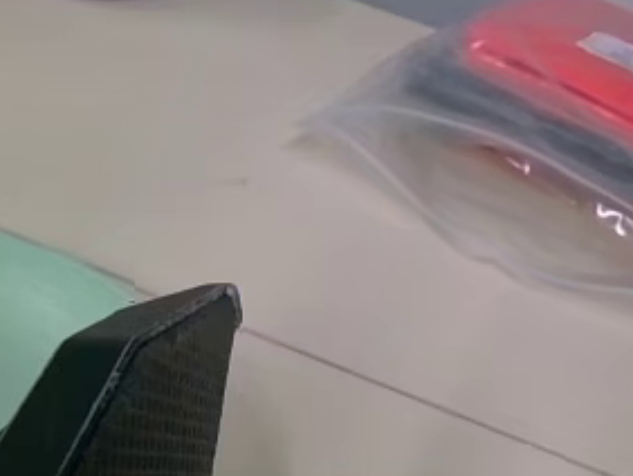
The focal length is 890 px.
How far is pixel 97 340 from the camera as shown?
0.08 m

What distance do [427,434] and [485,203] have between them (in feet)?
0.50

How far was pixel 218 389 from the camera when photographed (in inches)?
3.74

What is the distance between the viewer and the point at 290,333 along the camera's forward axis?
13.96 inches

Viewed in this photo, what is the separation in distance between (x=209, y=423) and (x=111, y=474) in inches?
0.91

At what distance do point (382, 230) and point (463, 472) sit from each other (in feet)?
0.48

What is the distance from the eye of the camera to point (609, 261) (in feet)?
1.35

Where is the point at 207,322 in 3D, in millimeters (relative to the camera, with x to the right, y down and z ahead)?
(-11, 9, 92)

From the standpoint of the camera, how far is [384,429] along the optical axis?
0.32m

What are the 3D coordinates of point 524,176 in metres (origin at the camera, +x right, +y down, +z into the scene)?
(0.106, -0.031, 0.444)

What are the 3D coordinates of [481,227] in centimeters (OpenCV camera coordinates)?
(8.0, -0.5, 42.2)

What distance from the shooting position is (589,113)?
0.43 meters

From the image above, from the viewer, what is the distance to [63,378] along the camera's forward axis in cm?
7.3

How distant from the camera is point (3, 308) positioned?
1.044ft

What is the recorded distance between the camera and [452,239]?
418 mm
